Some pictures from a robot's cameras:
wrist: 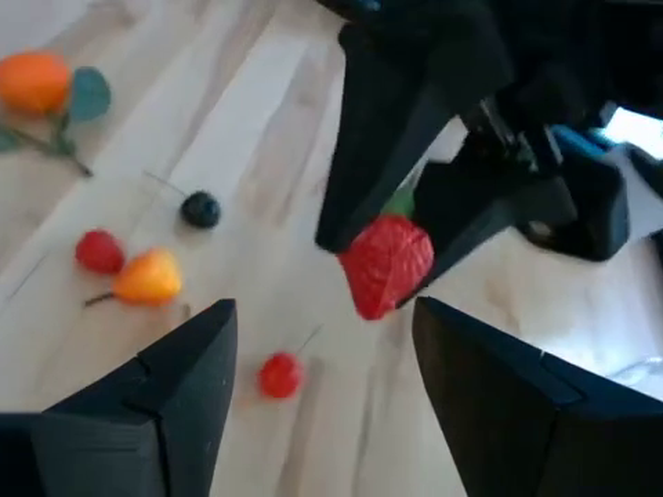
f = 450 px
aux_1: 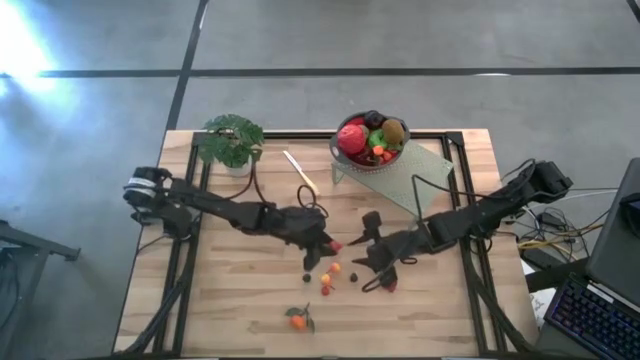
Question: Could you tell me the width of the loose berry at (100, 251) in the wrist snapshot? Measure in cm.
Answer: 2.6

